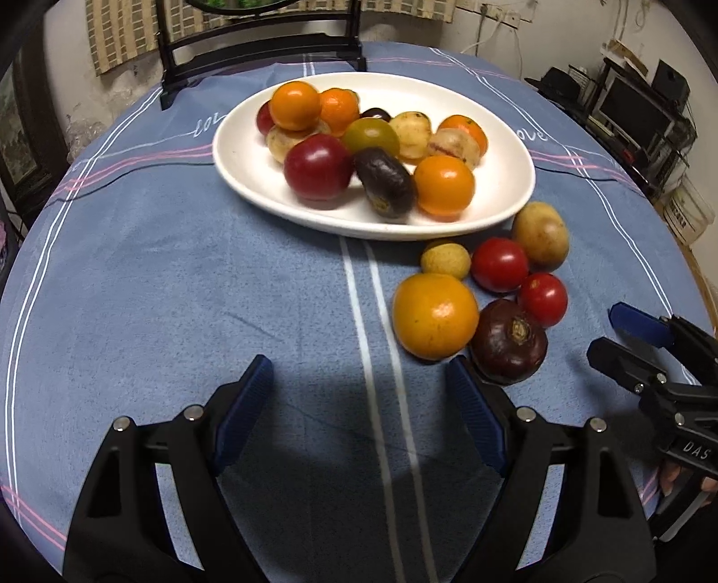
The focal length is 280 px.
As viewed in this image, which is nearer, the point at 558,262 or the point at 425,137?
the point at 558,262

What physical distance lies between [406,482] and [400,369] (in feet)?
0.174

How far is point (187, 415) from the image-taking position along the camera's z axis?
0.067 m

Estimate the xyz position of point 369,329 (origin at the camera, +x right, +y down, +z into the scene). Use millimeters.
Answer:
(5, 22, 131)

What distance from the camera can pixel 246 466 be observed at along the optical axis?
93 millimetres

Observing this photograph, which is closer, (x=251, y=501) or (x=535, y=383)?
(x=251, y=501)

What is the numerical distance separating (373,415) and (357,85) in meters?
0.311

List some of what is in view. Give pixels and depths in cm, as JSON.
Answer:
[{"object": "orange fruit", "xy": [434, 316], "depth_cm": 10.3}, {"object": "brown fruit", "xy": [541, 236], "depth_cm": 13.0}, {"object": "small yellow fruit", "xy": [445, 259], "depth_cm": 13.2}, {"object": "white oval plate", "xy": [503, 148], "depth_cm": 20.0}, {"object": "dark purple fruit", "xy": [510, 342], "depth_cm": 10.9}]

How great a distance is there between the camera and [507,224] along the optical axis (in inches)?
6.94

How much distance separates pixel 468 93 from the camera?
0.318 m

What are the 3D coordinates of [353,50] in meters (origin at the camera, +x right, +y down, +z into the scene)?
(-0.010, -0.415, 0.360)

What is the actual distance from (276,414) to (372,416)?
0.042m

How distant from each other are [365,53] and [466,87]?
0.242 m

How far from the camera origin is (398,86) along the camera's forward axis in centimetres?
25.0

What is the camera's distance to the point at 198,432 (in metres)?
0.062

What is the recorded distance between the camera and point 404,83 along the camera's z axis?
9.76 inches

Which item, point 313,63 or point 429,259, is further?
point 313,63

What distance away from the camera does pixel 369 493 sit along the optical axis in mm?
91
